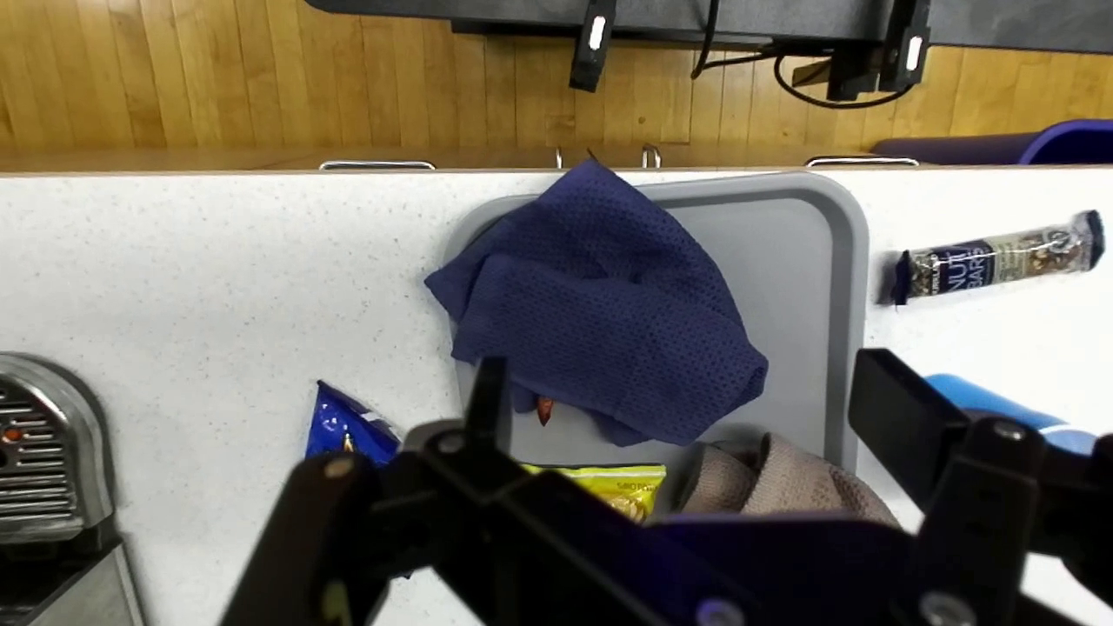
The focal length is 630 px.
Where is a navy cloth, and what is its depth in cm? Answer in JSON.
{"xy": [585, 294], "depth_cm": 42.7}
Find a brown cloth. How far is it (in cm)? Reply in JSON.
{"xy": [775, 479], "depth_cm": 43.8}
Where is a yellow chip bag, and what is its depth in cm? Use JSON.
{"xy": [623, 485], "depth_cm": 49.9}
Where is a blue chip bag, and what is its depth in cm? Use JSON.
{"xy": [349, 427], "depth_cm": 47.0}
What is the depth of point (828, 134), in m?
1.322
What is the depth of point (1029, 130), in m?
1.324
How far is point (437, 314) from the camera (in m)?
0.481
